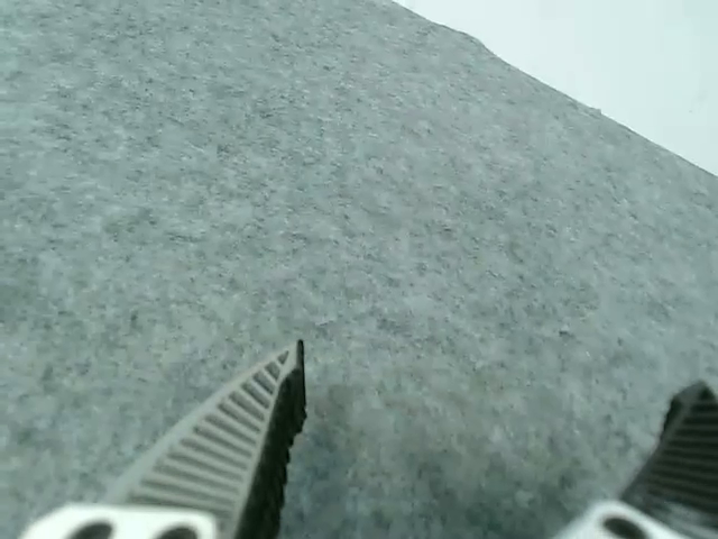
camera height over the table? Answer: 0.158 meters
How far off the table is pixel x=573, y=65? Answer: 0.017 meters
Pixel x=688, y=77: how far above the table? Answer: 0.045 meters
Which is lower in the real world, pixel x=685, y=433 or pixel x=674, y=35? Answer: pixel x=674, y=35
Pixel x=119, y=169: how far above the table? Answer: 0.000 meters
